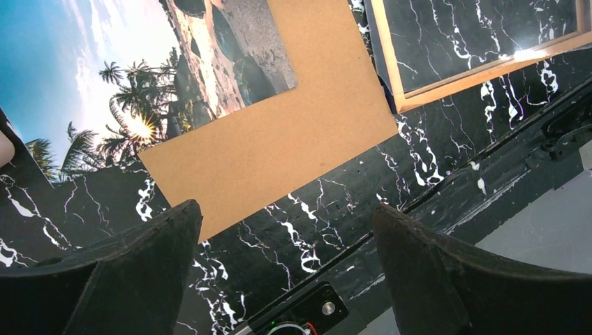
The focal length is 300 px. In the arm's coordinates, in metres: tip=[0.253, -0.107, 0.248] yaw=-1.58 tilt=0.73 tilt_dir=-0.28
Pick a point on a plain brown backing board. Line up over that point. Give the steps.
Plain brown backing board: pixel (237, 163)
Spot straight below the gripper: (243, 152)
Gap right in the picture ≈ -0.008 m
Gap up in the picture ≈ -0.014 m
Picture right, in the arm's axes = (cos(yaw), sin(yaw)) = (cos(-1.58), sin(-1.58)) = (-0.009, -1.000)
Picture up, in the arm's axes = (-sin(yaw), cos(yaw)) = (1.000, -0.009)
Move = gap right × picture right + gap up × picture up = -0.008 × (-0.009, -1.000) + (-0.014) × (1.000, -0.009) = (-0.014, 0.008) m
Goal = tip + move = (0.253, -0.107) + (-0.014, 0.008) = (0.239, -0.099) m
Distance to move = √((-0.014)² + 0.008²) = 0.016 m
Lined up already (within 0.02 m)? 0.016 < 0.02, so yes
